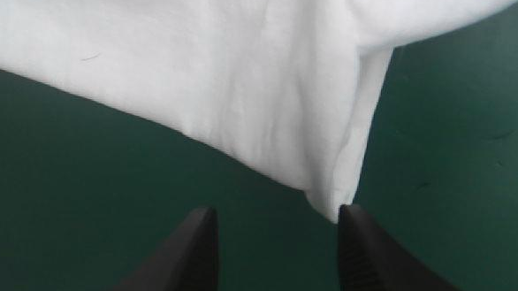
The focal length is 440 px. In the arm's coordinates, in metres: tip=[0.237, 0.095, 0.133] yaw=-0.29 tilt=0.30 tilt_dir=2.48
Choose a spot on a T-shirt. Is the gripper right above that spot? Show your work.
T-shirt: pixel (208, 19)
Where the gripper would land: (300, 188)
Offset right in the picture ≈ -0.039 m
Offset up in the picture ≈ 0.058 m
Picture right, in the arm's axes = (cos(yaw), sin(yaw)) = (cos(-0.29), sin(-0.29)) = (0.958, -0.286)
Picture up, in the arm's axes = (-sin(yaw), cos(yaw)) = (0.286, 0.958)
Move = offset right × picture right + offset up × picture up = -0.039 × (0.958, -0.286) + 0.058 × (0.286, 0.958) = (-0.021, 0.067) m
New position = tip + move = (0.237, 0.095) + (-0.021, 0.067) = (0.216, 0.162) m
Distance to move = √((-0.021)² + 0.067²) = 0.070 m
Lined up (within 0.02 m)? 0.070 ≥ 0.02, so no
